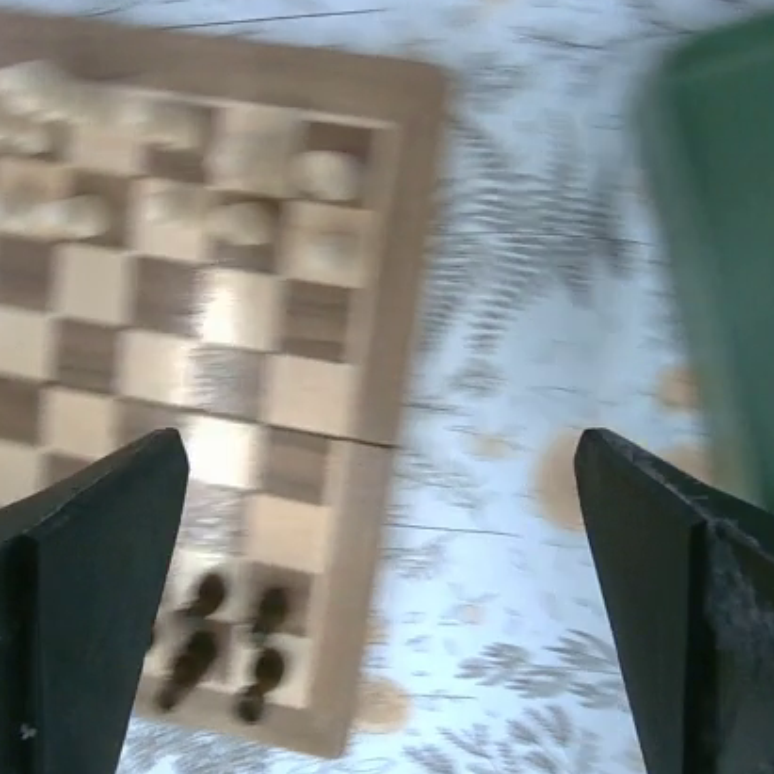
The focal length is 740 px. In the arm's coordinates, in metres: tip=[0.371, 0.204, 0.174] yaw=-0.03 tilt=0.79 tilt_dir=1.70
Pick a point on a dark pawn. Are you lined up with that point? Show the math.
Dark pawn: pixel (198, 654)
Going straight down, the gripper lands at: (439, 366)
Offset right in the picture ≈ -0.097 m
Offset up in the picture ≈ -0.117 m
Picture right, in the arm's axes = (cos(yaw), sin(yaw)) = (cos(-0.03), sin(-0.03)) = (1.000, -0.030)
Picture up, in the arm's axes = (-sin(yaw), cos(yaw)) = (0.030, 1.000)
Move = offset right × picture right + offset up × picture up = -0.097 × (1.000, -0.030) + (-0.117) × (0.030, 1.000) = (-0.101, -0.114) m
New position = tip + move = (0.371, 0.204) + (-0.101, -0.114) = (0.270, 0.090) m
Distance to move = √((-0.101)² + (-0.114)²) = 0.152 m
Lined up (within 0.02 m)? 0.152 ≥ 0.02, so no
